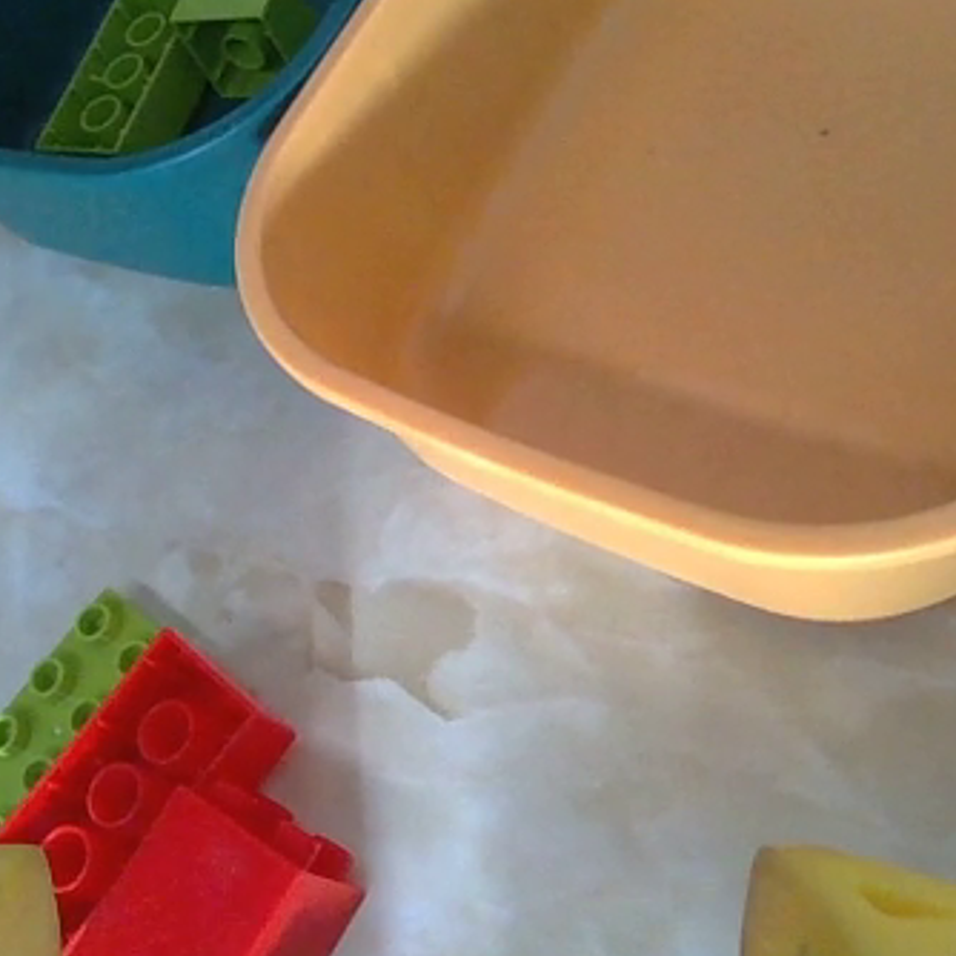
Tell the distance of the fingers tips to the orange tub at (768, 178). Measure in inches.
8.3
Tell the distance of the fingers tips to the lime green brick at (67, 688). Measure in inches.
7.0
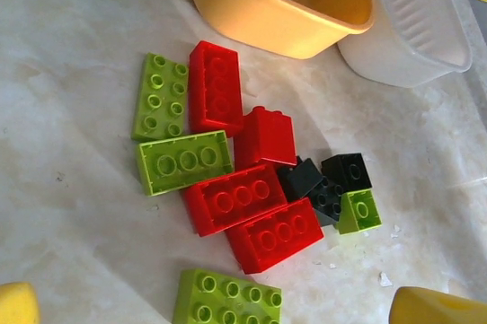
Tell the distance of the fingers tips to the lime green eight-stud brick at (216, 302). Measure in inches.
4.4
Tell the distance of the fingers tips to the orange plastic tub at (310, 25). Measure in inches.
9.5
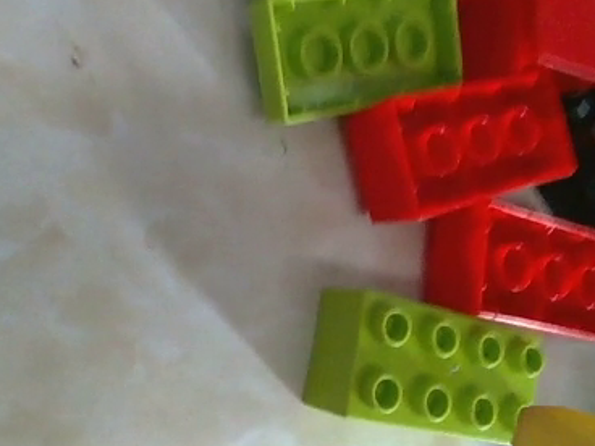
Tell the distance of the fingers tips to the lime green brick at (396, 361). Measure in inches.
3.1
